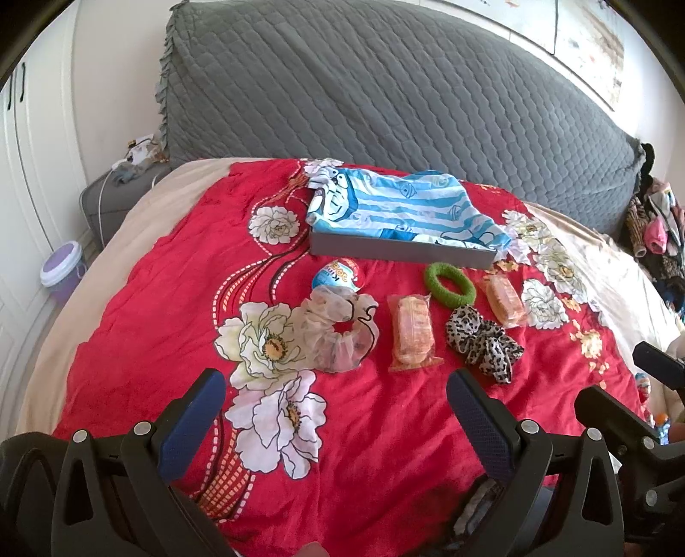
In this picture, how far from the camera is pixel (486, 344) (centimetres)? Just the number. 24.3
In this picture, how far from the camera is pixel (166, 291) (centimetres)? Just the number. 28.2
In this picture, how far from the camera is pixel (330, 336) (centimetres)? Just the number. 25.8
In this picture, how far from the camera is pixel (527, 124) (centimetres)? Just the number. 57.4
In this picture, how far from the camera is pixel (519, 340) (centimetres)? Just the number. 27.9
In this picture, how far from the camera is pixel (483, 178) (centimetres)? Just the number. 71.5
